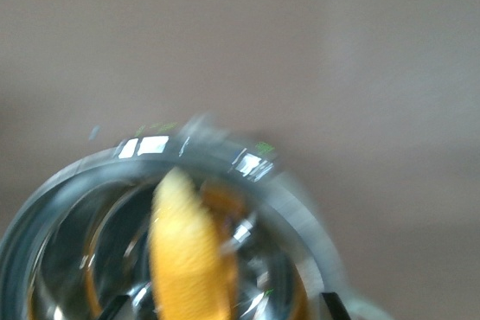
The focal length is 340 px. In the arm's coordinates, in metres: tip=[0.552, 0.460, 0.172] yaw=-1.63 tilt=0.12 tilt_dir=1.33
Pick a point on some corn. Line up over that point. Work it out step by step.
Corn: at (189, 283)
Spot straight below the gripper: (245, 254)
Error right in the image ≈ -0.027 m
Error up in the image ≈ -0.003 m
Image right, in the arm's axes = (cos(yaw), sin(yaw)) = (cos(-1.63), sin(-1.63)) = (-0.059, -0.998)
Image up, in the arm's axes = (-sin(yaw), cos(yaw)) = (0.998, -0.059)
Move = error right × image right + error up × image up = -0.027 × (-0.059, -0.998) + (-0.003) × (0.998, -0.059) = (-0.001, 0.027) m
Target = tip + move = (0.552, 0.460) + (-0.001, 0.027) = (0.551, 0.487) m
Length of the move = √((-0.001)² + 0.027²) = 0.027 m
Already lined up (within 0.02 m)? 0.027 ≥ 0.02, so no
